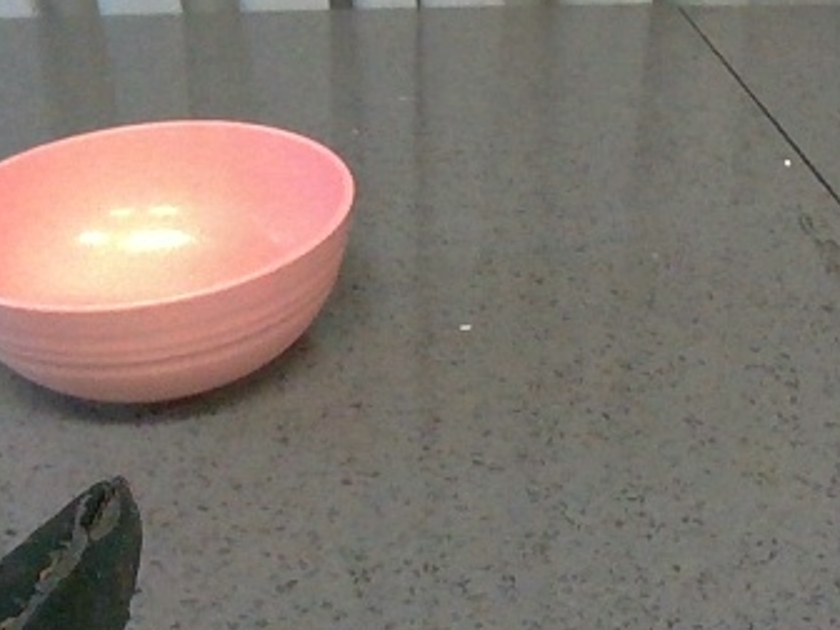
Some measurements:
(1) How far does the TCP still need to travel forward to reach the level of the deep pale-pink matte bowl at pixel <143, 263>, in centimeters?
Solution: 26.8 cm
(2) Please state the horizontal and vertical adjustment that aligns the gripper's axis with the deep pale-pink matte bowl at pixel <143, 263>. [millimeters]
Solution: 123 mm to the left, 123 mm down
